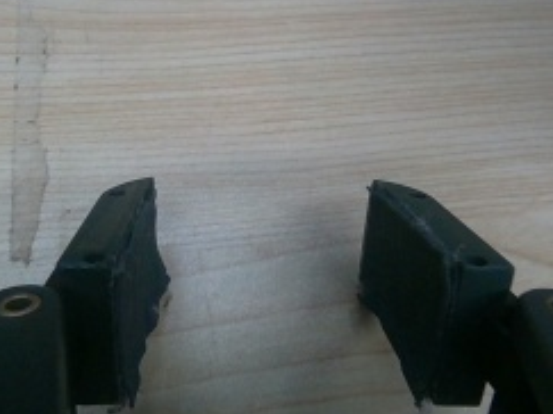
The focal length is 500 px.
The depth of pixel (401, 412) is 0.107 meters.
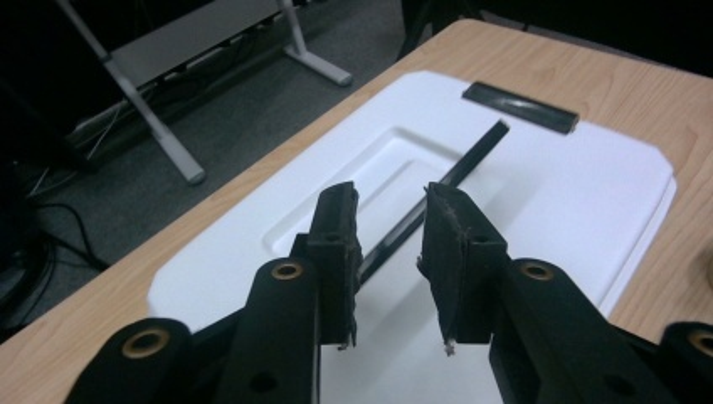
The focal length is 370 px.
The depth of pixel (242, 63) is 1.865 meters.
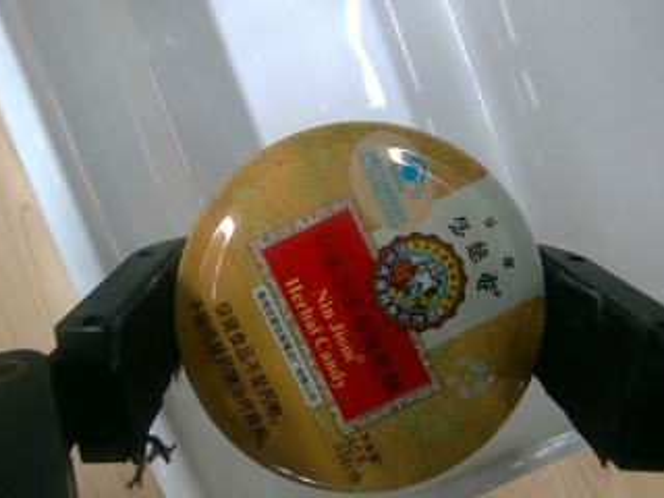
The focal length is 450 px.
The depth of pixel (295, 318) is 0.079 meters.
